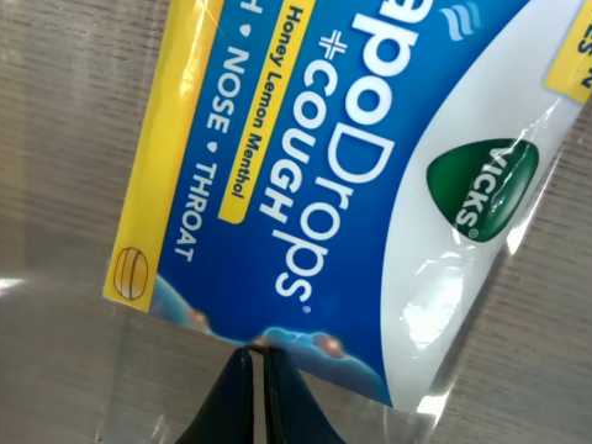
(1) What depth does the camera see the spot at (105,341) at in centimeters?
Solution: ~13.2cm
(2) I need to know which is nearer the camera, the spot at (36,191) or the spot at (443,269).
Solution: the spot at (443,269)
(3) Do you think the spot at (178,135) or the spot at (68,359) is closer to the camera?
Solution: the spot at (178,135)
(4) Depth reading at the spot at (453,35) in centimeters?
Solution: ~8.4cm
